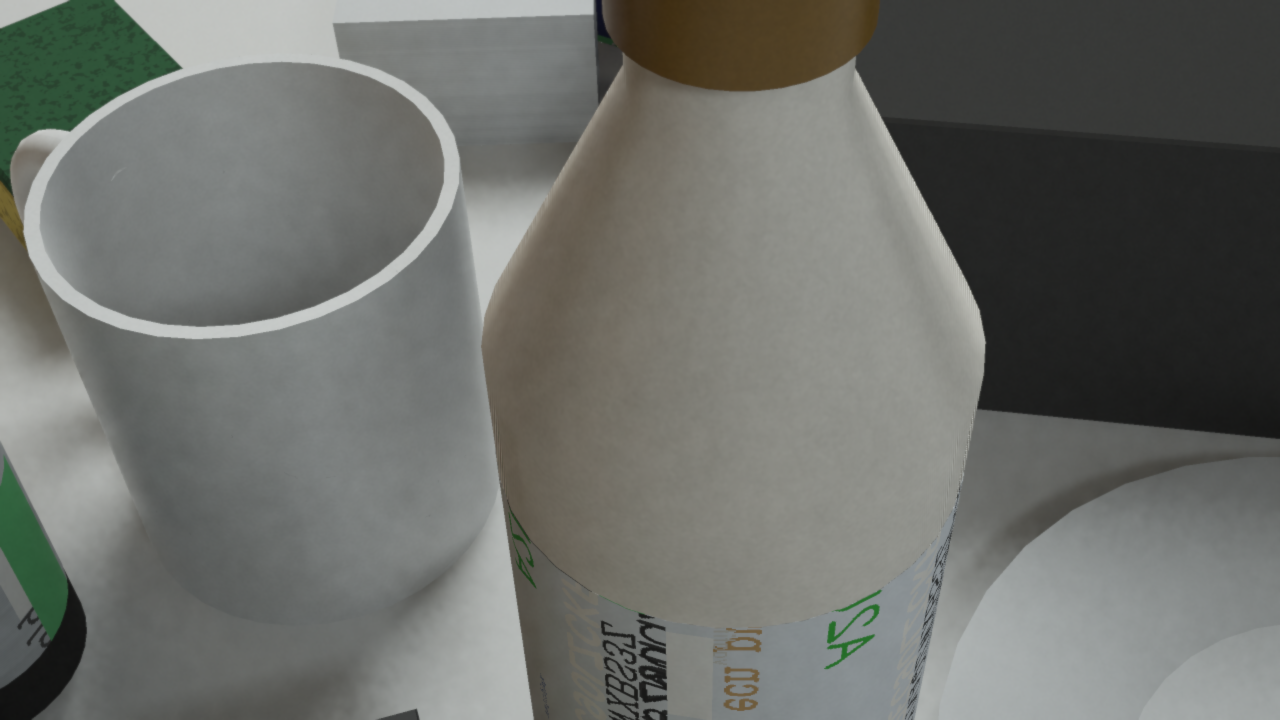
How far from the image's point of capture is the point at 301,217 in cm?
37.2

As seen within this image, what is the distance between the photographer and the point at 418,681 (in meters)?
0.341

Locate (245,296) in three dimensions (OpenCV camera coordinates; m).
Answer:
(-0.096, -0.015, 0.384)

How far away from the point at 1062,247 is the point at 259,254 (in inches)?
7.35

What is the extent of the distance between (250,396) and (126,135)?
7.7cm

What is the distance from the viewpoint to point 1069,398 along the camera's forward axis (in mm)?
381

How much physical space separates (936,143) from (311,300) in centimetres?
16.0

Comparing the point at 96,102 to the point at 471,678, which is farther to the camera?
the point at 96,102

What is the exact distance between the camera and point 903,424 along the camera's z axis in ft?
0.617

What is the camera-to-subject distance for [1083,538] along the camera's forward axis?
0.346m

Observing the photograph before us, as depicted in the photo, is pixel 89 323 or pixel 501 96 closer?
pixel 89 323

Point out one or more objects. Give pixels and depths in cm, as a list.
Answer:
- mug (297, 409): 30.0 cm

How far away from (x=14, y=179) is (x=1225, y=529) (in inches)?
11.12

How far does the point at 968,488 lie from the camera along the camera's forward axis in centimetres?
37.3

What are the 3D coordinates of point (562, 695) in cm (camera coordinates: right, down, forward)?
(-1.2, 5.0, 23.5)

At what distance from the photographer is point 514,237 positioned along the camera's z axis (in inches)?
17.18

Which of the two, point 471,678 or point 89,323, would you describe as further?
point 471,678

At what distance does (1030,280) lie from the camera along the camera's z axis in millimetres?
355
